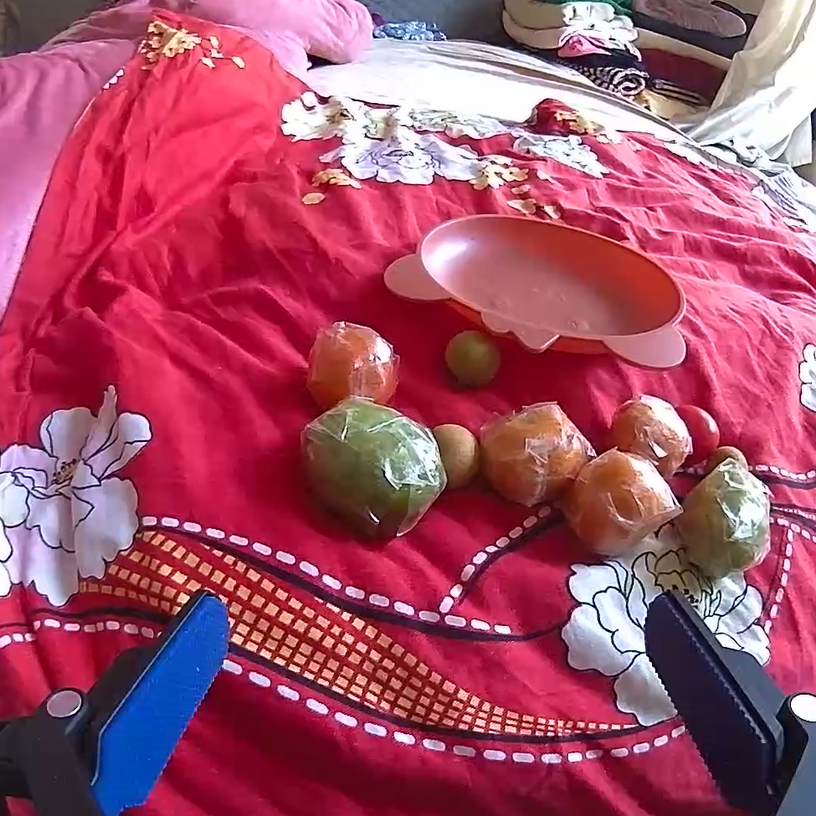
> the dark green plastic-wrapped fruit at 372,464, width
I need it in centimetres. Digits only.
5.0
> What is the distance between the camera and the dark green plastic-wrapped fruit at 372,464, in centimetres? Digits only.
17.4
> How far from the camera would you say the red flowered bedspread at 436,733 is, in centimetres? Digits only.
14.8
> The red flowered bedspread at 436,733 to the dark green plastic-wrapped fruit at 372,464, how far, in centimetres? Digits only.
9.2
> How do the small tan round fruit at 459,449 and the salmon-pink plate compare, which is closer to the camera?
small tan round fruit
